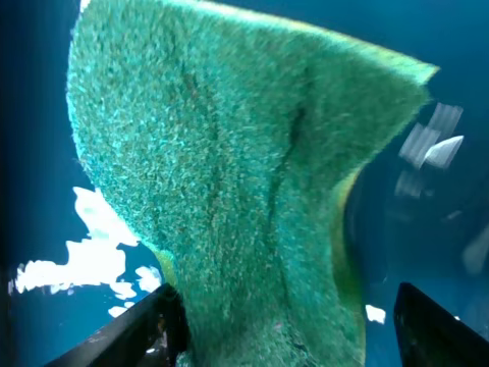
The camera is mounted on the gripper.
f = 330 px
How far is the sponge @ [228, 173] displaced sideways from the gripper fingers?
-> left: 12 millimeters
